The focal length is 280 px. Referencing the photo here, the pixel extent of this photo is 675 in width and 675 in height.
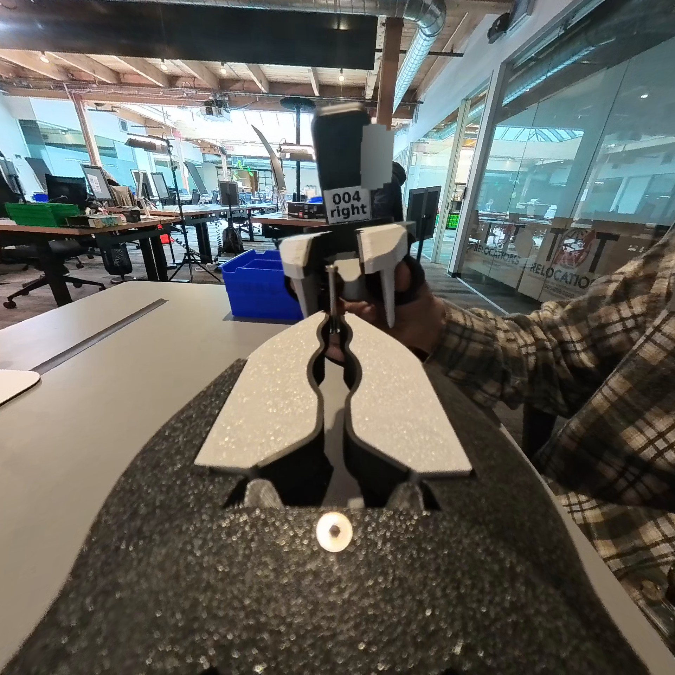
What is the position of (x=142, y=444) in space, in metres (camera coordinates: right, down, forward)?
(-0.190, 0.105, 0.276)

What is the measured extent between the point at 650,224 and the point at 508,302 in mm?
1344

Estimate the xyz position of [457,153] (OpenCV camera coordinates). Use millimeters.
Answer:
(1810, -2783, 4283)

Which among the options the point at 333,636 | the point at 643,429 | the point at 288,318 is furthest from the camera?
the point at 288,318

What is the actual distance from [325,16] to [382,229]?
4.454m

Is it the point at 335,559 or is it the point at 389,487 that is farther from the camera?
the point at 389,487

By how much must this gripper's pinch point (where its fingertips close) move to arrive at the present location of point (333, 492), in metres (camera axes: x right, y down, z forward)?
(-0.003, 0.142, 0.098)

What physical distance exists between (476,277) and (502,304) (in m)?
0.774

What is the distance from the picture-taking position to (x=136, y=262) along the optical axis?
4.011 m

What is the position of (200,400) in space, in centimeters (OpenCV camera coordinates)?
(-3.8, 1.8, 7.9)

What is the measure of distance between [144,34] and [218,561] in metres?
5.288

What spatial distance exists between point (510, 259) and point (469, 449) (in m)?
3.577

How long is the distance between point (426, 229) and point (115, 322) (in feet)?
5.678

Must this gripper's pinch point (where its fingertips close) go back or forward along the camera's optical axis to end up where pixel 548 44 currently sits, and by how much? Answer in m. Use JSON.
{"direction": "forward", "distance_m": 2.358}

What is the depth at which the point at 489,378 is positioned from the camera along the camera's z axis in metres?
0.327

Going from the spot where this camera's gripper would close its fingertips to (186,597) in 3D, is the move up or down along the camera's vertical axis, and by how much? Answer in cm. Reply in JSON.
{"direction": "down", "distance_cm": 4.8}

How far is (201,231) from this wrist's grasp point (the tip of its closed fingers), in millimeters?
4407

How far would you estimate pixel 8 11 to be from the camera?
10.542 feet

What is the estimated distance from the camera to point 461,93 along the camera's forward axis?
4107mm

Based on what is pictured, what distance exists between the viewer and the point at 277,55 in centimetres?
329.0

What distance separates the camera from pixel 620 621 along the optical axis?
0.174 metres

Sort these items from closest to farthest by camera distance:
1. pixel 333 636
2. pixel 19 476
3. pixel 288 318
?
pixel 333 636, pixel 19 476, pixel 288 318

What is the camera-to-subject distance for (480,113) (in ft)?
12.676

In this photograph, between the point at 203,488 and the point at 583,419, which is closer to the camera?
the point at 203,488

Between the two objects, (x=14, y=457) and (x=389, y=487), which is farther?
(x=14, y=457)

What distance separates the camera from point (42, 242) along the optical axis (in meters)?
1.875

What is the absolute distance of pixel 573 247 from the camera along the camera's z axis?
2.262 metres
